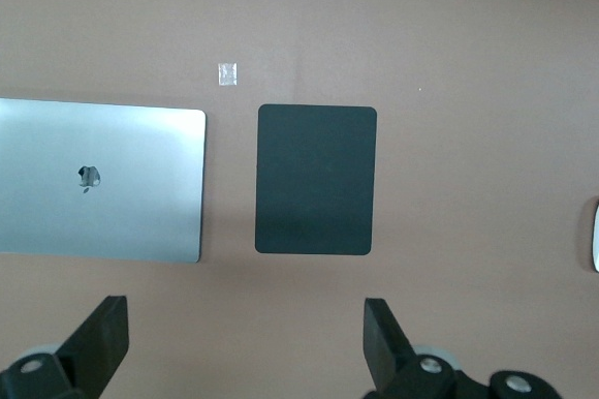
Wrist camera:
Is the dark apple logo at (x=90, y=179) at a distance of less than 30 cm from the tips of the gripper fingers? no
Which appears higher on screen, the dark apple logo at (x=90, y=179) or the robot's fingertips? the dark apple logo at (x=90, y=179)
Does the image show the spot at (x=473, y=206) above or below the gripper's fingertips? above
